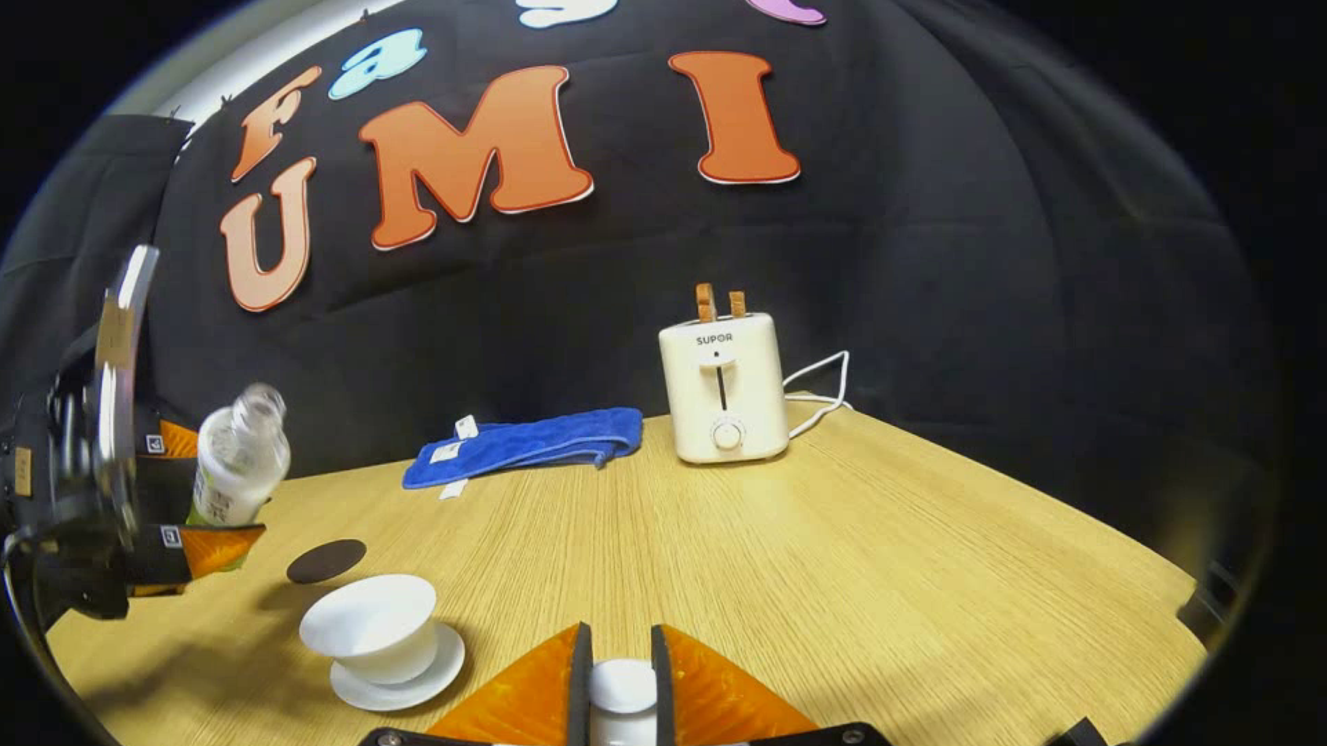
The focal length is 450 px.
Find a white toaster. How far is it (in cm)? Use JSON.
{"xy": [717, 350], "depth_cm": 42.5}
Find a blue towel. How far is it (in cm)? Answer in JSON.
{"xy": [589, 436], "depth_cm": 60.6}
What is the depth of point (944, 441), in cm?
60.0
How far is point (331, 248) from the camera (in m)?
0.63
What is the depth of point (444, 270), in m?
0.65
